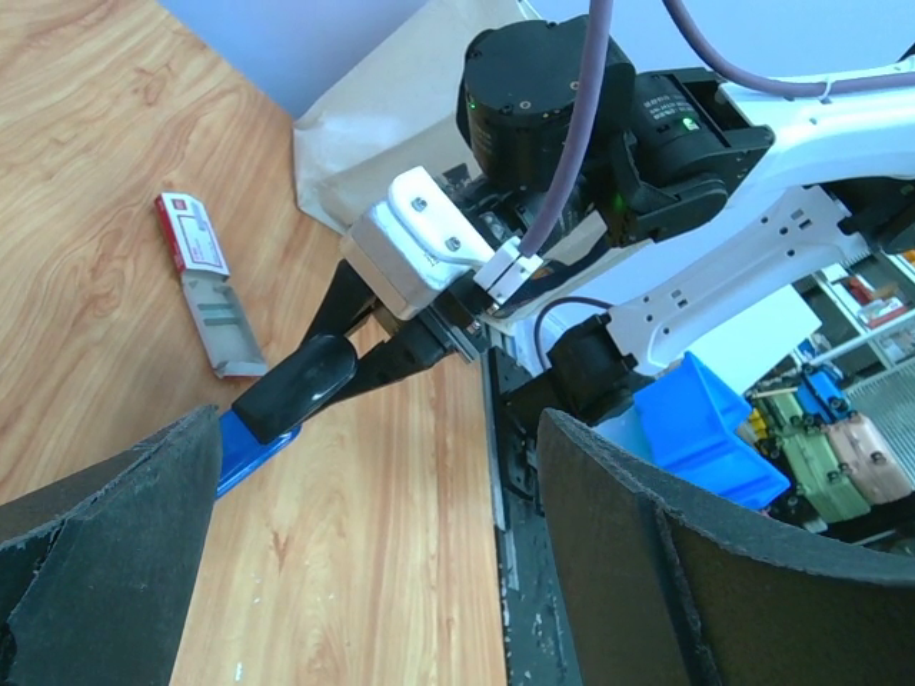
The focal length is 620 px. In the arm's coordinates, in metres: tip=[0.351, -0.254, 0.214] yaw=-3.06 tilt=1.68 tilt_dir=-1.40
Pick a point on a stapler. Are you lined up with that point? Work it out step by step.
Stapler: at (298, 386)
Going straight down, the gripper lands at: (72, 667)
Gap right in the image ≈ 0.030 m
Gap up in the image ≈ 0.103 m
Image right, in the arm's axes = (cos(yaw), sin(yaw)) = (cos(-3.06), sin(-3.06)) = (-0.997, -0.082)
Image up, in the arm's axes = (-sin(yaw), cos(yaw)) = (0.082, -0.997)
Move = gap right × image right + gap up × image up = 0.030 × (-0.997, -0.082) + 0.103 × (0.082, -0.997) = (-0.021, -0.105) m
Goal = tip + move = (0.351, -0.254) + (-0.021, -0.105) = (0.330, -0.359) m
Length of the move = √((-0.021)² + (-0.105)²) = 0.107 m
Lined up (within 0.02 m)? 0.107 ≥ 0.02, so no
